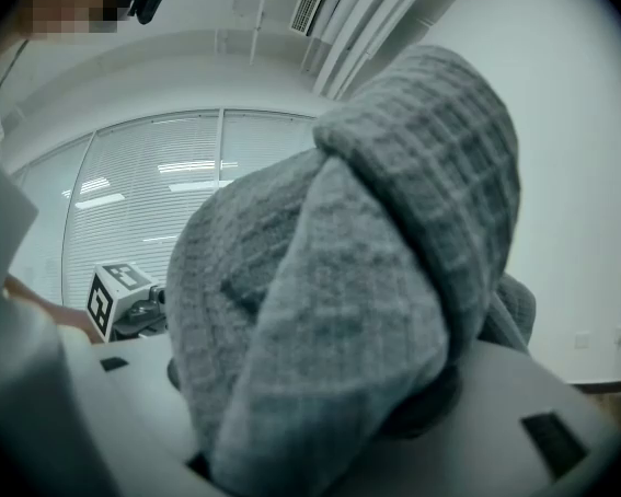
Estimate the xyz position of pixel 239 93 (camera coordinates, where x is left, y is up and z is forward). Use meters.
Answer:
(0.574, 1.253, 0.950)

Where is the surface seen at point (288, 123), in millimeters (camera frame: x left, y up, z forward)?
(164, 965, 1067)

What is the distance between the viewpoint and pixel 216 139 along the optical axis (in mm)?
844

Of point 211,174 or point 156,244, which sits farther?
point 211,174

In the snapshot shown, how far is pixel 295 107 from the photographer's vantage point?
1113 millimetres

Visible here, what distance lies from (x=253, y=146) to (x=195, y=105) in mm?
625

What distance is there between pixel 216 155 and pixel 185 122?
17.30 inches

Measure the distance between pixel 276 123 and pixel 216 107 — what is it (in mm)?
470

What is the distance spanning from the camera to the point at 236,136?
35.45 inches

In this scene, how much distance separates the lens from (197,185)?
2.524 ft

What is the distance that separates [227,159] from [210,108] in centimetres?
50.1

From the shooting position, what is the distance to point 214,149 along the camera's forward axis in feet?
2.730

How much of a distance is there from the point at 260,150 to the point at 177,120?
676 millimetres

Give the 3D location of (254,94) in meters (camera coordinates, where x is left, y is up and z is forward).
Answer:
(0.455, 1.264, 0.996)

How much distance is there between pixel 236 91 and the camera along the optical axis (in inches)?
37.10

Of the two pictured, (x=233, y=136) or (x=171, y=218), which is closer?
(x=171, y=218)

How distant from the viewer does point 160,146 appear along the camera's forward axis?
0.721 m

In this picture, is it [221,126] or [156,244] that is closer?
[156,244]

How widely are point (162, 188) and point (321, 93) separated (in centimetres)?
160.7

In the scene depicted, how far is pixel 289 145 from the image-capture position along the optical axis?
1.032 metres

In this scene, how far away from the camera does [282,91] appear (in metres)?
1.095
